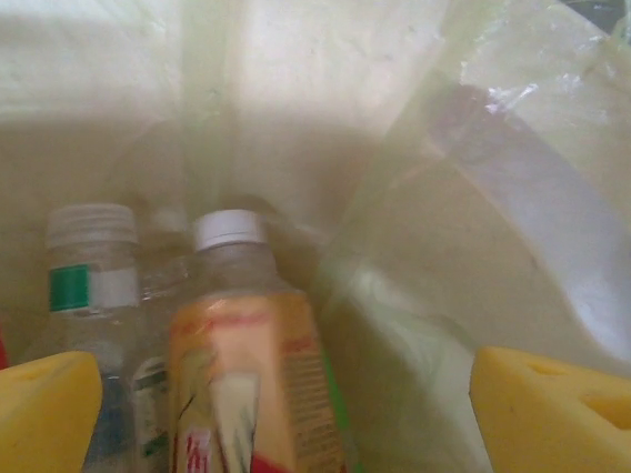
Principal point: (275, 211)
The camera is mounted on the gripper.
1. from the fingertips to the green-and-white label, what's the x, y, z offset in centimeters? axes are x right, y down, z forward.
(-8.6, 0.3, 9.8)
